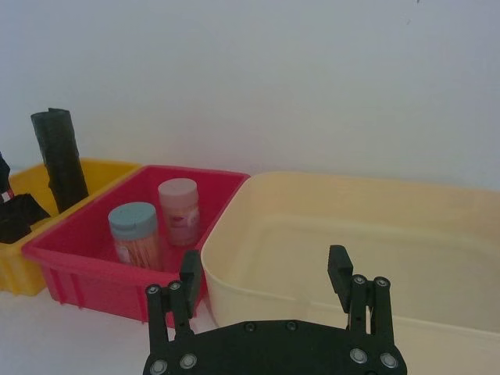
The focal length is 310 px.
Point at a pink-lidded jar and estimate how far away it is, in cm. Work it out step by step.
Position in the image: (177, 193)
Opposite edges: (176, 178), (186, 245)
Size in the image = √((186 - 176)² + (245 - 178)²) = 68 px
Physical size ≈ 8.8 cm
Depth = focal length · physical size / size in the image = 310 · 8.8 / 68 = 40.1 cm
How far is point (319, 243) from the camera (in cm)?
40.3
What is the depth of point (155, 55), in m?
0.481
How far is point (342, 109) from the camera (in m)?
0.448
